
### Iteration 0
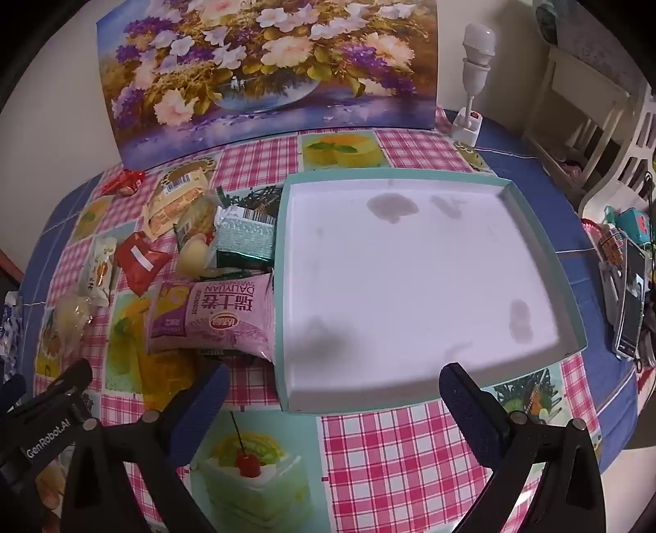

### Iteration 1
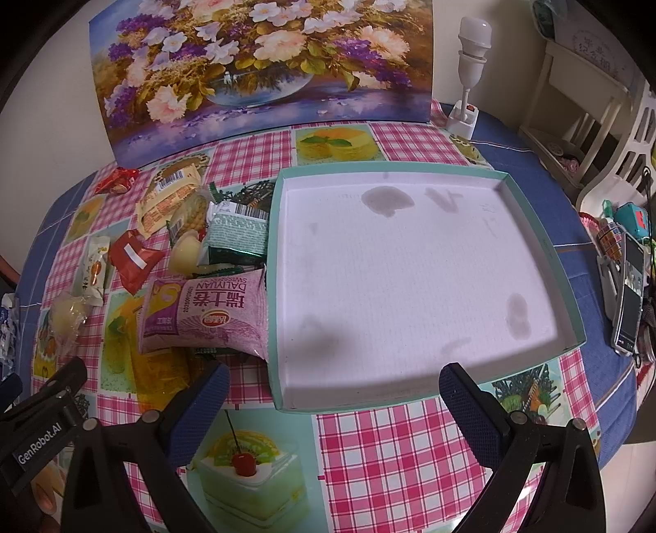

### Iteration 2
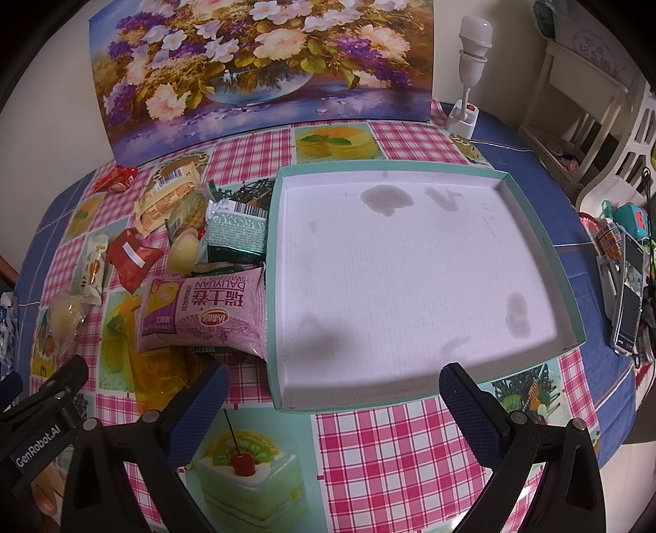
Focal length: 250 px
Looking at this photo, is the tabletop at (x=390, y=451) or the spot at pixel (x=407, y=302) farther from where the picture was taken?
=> The spot at pixel (x=407, y=302).
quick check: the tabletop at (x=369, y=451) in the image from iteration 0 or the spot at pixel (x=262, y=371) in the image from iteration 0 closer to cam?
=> The tabletop at (x=369, y=451) in the image from iteration 0.
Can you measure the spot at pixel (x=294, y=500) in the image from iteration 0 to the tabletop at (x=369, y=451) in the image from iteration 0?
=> 0.070 m.
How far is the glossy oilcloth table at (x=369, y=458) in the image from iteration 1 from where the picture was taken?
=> 0.150 m.
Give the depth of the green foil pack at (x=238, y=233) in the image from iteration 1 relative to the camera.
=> 0.201 m.
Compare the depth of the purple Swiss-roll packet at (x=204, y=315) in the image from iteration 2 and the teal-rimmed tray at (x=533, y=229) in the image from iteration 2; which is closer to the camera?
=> The purple Swiss-roll packet.
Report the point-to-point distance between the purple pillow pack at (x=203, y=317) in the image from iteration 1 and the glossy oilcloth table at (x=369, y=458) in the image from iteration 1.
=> 0.149 m.
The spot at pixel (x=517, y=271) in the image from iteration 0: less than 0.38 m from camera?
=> Yes.
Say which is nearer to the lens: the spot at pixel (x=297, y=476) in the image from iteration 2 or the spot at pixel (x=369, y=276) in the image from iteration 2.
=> The spot at pixel (x=297, y=476) in the image from iteration 2.
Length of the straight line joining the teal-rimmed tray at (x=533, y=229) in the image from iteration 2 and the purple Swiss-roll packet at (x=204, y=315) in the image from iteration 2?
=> 0.338 m.
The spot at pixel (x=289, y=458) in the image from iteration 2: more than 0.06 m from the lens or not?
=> Yes.
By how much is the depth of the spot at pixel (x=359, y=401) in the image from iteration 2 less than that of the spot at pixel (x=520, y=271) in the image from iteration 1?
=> 0.044 m.
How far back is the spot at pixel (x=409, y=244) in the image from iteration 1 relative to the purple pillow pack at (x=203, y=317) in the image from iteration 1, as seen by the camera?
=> 0.089 m.
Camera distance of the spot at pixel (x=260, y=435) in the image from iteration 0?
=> 0.163 m.
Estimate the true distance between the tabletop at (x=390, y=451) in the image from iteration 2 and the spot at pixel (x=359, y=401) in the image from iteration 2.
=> 0.046 m.
